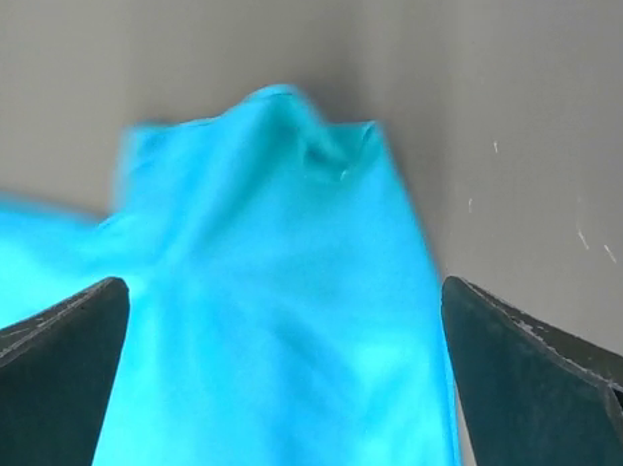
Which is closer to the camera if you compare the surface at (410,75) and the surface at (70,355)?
the surface at (70,355)
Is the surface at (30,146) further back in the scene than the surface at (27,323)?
yes
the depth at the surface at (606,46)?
23.8 centimetres
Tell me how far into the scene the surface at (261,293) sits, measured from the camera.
26.7 centimetres
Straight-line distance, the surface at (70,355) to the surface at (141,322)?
17.8 centimetres
